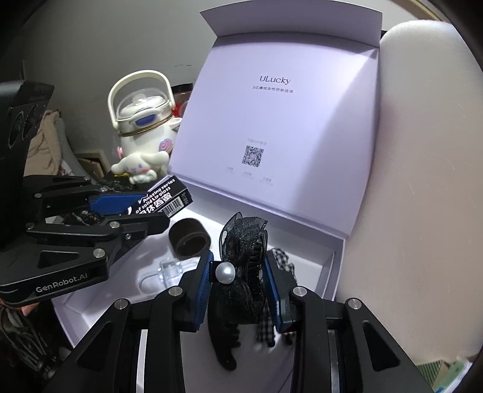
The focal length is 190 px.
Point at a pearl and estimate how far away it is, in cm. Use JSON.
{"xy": [225, 272], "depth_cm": 8.8}
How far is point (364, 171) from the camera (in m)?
0.133
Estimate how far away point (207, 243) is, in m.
0.198
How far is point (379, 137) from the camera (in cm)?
11.6
